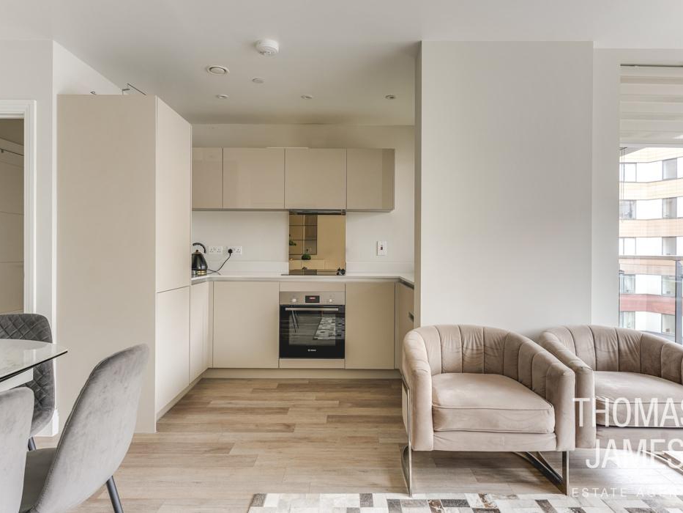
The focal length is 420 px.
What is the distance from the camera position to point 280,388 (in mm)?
3595

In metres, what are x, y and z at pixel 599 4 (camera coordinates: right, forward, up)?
(1.43, 2.29, 1.39)

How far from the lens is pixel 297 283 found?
151 inches

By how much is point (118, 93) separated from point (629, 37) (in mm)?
3860

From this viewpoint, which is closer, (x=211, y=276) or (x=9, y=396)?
(x=9, y=396)

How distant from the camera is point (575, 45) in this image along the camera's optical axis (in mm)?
2689

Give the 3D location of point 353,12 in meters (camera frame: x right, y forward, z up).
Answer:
(0.07, 2.36, 1.38)

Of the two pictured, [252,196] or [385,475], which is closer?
[385,475]

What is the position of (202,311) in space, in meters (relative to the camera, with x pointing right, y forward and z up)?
(-1.21, 3.66, -0.48)

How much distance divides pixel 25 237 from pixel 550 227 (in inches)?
132

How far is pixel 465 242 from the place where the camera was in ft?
8.84

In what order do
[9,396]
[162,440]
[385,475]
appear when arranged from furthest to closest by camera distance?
[162,440]
[385,475]
[9,396]

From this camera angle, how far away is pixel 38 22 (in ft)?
8.11

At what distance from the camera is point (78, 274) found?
270 cm

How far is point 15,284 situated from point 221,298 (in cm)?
198

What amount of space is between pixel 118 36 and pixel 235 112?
59.1 inches

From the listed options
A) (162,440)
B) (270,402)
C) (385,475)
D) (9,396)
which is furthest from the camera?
(270,402)

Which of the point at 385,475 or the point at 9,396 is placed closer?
the point at 9,396

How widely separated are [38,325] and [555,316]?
2.98 meters

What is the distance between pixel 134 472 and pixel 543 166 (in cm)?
299

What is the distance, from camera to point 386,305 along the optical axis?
3817 millimetres

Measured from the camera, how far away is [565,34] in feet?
8.61

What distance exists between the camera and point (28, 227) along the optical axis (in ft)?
8.75
